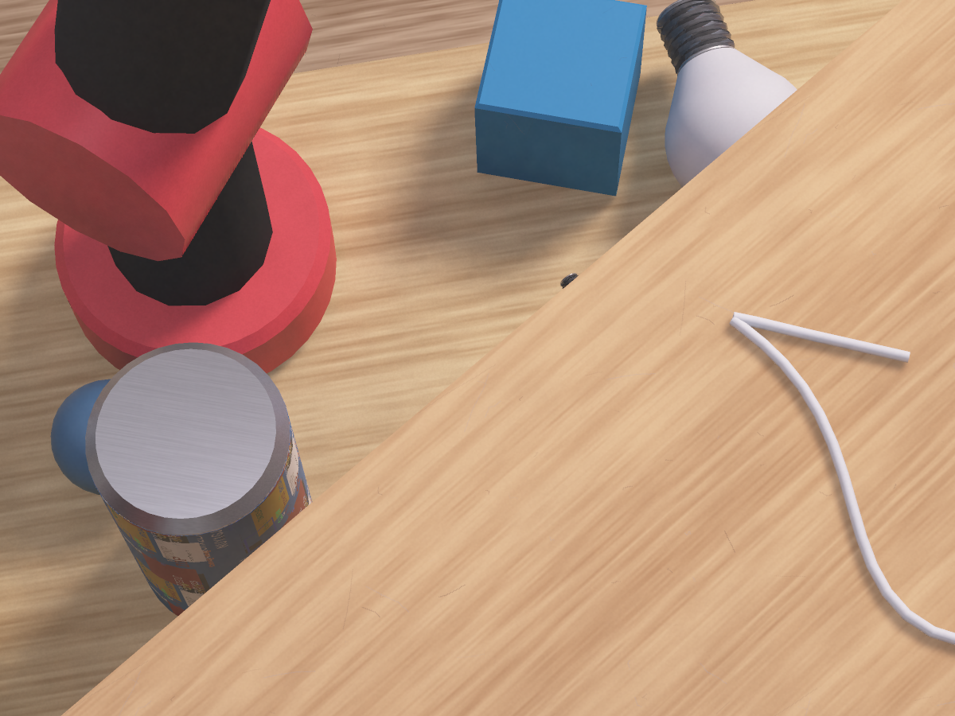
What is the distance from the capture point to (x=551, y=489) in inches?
24.68

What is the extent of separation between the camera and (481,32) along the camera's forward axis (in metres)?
1.857

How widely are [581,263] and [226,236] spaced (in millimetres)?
152

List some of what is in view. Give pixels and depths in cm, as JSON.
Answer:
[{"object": "can", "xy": [194, 465], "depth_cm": 71.1}]

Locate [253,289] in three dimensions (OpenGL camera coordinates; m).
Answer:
(-0.083, 0.025, -0.830)

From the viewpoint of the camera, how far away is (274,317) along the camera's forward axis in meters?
0.825

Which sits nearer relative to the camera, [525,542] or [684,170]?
[525,542]

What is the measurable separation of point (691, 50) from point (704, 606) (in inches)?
12.25

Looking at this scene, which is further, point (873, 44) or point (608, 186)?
point (608, 186)

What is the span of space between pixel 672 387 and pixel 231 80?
165 mm

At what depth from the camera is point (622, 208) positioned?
34.58 inches

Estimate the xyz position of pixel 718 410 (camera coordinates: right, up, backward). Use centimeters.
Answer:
(6.8, -1.5, -63.5)

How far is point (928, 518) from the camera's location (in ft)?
2.039

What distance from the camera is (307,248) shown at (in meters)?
0.836

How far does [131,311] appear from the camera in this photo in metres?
0.827

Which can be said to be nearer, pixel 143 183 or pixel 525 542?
pixel 525 542

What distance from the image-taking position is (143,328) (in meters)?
0.825

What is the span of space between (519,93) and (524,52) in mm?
18
